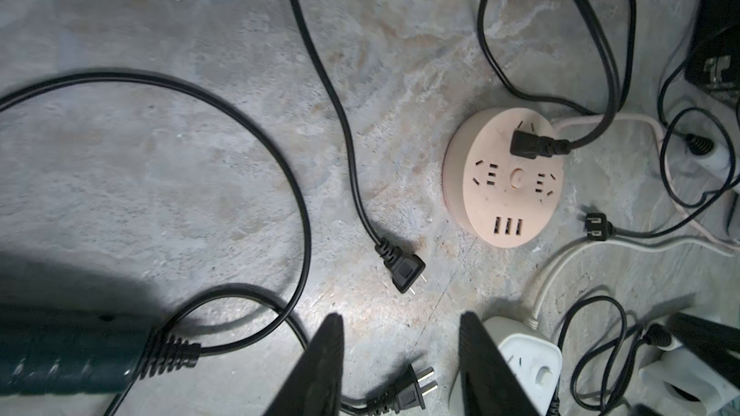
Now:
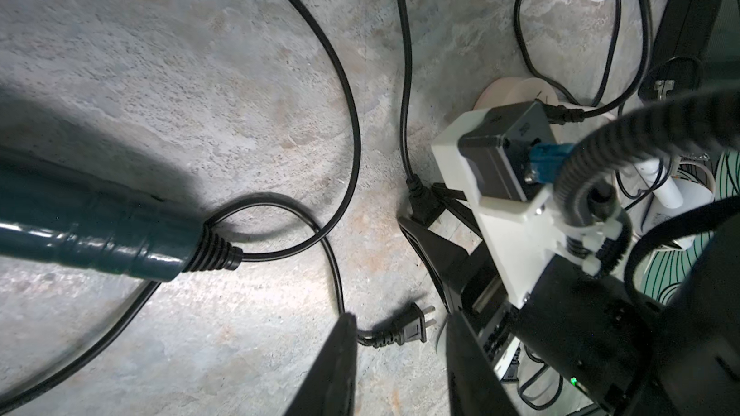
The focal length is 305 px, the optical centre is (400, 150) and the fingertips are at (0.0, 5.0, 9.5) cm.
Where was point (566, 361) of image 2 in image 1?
out of view
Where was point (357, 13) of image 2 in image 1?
[290, 96]
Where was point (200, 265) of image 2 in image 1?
[155, 370]
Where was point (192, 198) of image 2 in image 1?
[151, 303]
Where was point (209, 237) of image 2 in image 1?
[160, 343]
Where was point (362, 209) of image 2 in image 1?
[331, 281]
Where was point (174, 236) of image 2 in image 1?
[117, 354]
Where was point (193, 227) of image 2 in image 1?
[138, 340]
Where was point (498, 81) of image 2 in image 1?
[473, 116]
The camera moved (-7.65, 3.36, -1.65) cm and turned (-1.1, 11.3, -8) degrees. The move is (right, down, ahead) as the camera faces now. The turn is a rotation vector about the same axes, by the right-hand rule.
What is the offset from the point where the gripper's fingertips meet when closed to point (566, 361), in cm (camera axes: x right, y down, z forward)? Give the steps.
Match in image 1: out of view, so can't triangulate
Depth by eye ≈ 15.1 cm
Right of the camera ≈ 8.2 cm
Down from the camera ≈ 9.8 cm
Offset = (right, down, depth) − fingertips = (8.2, 9.8, 15.1) − (0.0, 5.0, 9.5) = (8.2, 4.8, 5.6) cm
Between the fingers? no
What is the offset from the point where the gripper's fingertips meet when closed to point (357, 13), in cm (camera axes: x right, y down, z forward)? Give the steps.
Match in image 1: (290, 96)
Lens distortion: small
With the camera's turn undone = (290, 96) rotated by (1.1, -11.3, 8) degrees = (226, 64)
Parallax in x = 226 − 357 = -131 px
Pixels from centre = 226 − 400 = -174 px
Depth = (focal length × move right − pixels from centre × move ahead) / parallax = (305 × (-7.65) − (-174) × (-1.65)) / (-131) = (-2333.25 − 287.1) / (-131) = -2620.35 / (-131) = 20.0 cm
Right of the camera ≈ -2.8 cm
Down from the camera ≈ -8.4 cm
Offset = (right, down, depth) − fingertips = (-2.8, -8.4, 20.0) − (0.0, 5.0, 9.5) = (-2.8, -13.4, 10.5) cm
Between the fingers? no
